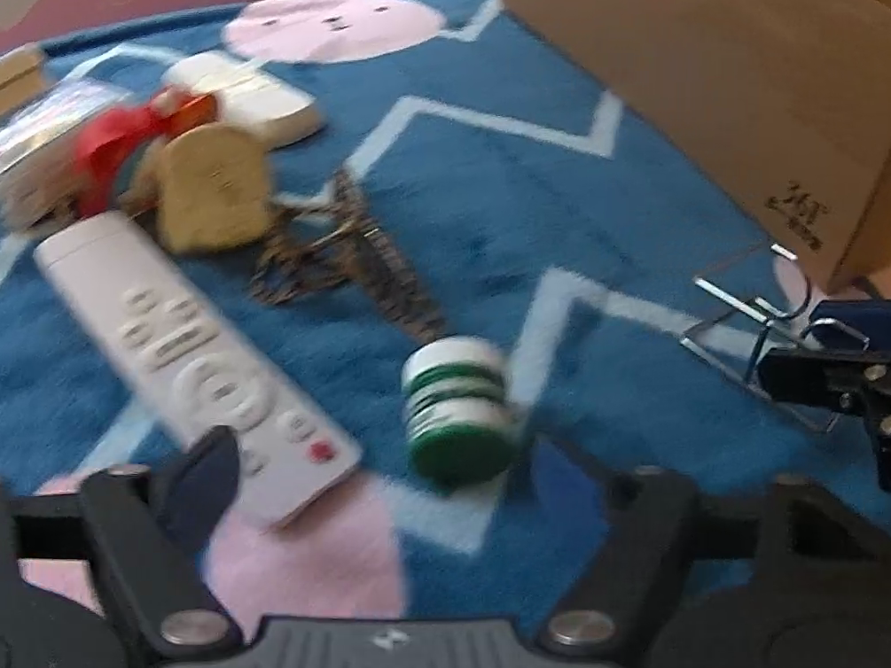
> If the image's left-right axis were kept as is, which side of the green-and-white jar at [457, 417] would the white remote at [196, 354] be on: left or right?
left
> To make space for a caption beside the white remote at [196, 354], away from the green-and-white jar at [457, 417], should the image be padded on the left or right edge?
left
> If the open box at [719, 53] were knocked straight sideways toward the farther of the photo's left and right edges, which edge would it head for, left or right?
left
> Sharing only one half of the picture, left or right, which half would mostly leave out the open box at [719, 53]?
left
